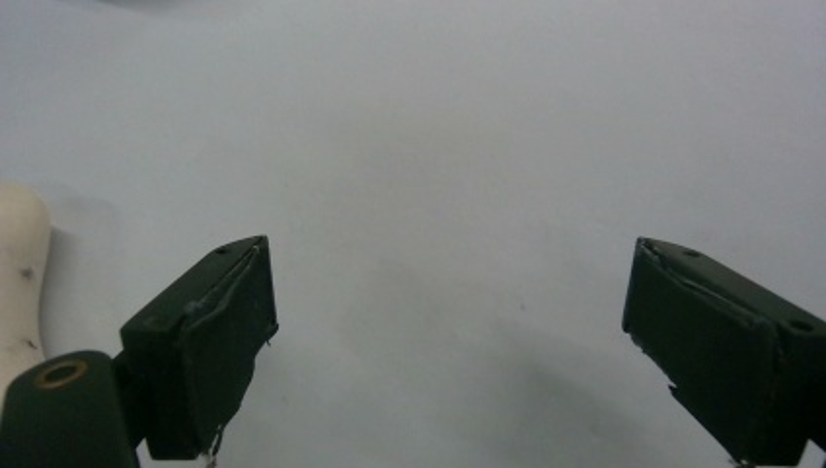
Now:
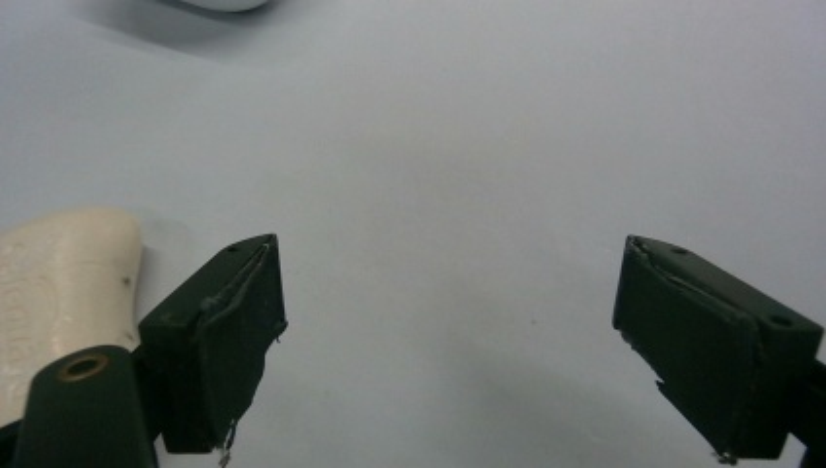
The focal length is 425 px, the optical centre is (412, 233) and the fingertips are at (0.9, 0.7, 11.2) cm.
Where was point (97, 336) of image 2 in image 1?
out of view
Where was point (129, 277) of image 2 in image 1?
[31, 269]
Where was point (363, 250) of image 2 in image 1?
[326, 230]
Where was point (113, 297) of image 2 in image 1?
[9, 293]
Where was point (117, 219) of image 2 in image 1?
[17, 198]
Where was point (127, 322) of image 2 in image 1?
[29, 324]
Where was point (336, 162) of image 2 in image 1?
[292, 130]
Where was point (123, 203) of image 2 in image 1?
[30, 179]
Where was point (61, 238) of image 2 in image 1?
out of view
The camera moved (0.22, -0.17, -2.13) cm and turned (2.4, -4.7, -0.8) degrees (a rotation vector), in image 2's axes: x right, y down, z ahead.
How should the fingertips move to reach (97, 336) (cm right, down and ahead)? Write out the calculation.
Match in image 1: out of view, so can't triangulate
Depth ≈ 12.0 cm
Right of the camera = (x − centre x) × depth / focal length = (97 − 412) × 12.0 / 425 = -8.9 cm
Down from the camera = (y − centre y) × depth / focal length = (336 − 233) × 12.0 / 425 = 2.9 cm
Offset = (right, down, depth) − fingertips = (-8.9, 2.9, 12.0) − (0.9, 0.7, 11.2) = (-9.8, 2.2, 0.8) cm
If I closed now, would that point be between the fingertips? no
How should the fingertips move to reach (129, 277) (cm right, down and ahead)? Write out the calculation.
Match in image 1: (31, 269)
Lens distortion: small
Without the rotation = (31, 269) rotated by (-2.4, 4.7, 0.8) degrees = (88, 279)
Parallax in x = 88 − 129 = -41 px
Pixels from centre = 88 − 412 = -324 px
Depth = (focal length × move right − pixels from centre × move ahead) / parallax = (425 × 0.22 − (-324) × (-2.13)) / (-41) = (93.5 − 690.12) / (-41) = -596.62 / (-41) = 14.6 cm
Right of the camera = (x − centre x) × depth / focal length = (129 − 412) × 14.6 / 425 = -9.7 cm
Down from the camera = (y − centre y) × depth / focal length = (277 − 233) × 14.6 / 425 = 1.5 cm
Offset = (right, down, depth) − fingertips = (-9.7, 1.5, 14.6) − (0.9, 0.7, 11.2) = (-10.6, 0.8, 3.4) cm
If I closed now, would that point be between the fingertips? no
